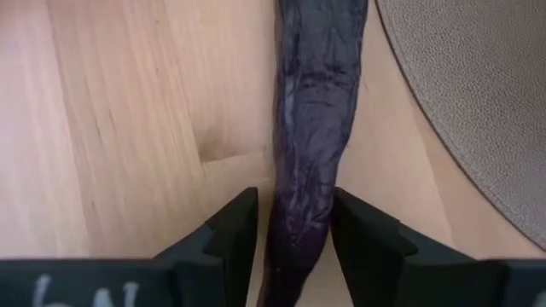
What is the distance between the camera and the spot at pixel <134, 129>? 4.4 in from the camera.
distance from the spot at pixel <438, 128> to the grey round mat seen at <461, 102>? About 0.6 in.
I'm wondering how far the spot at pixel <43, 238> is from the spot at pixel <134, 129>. I'd say 2.1 in.
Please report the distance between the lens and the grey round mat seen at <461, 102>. I'd say 4.8 in.
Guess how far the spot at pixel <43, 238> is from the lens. Its depth is about 4.1 in.
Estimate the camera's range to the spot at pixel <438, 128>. 4.7 in or so.
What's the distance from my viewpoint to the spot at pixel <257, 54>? Maybe 4.7 in.
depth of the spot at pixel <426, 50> 4.8 in, roughly.
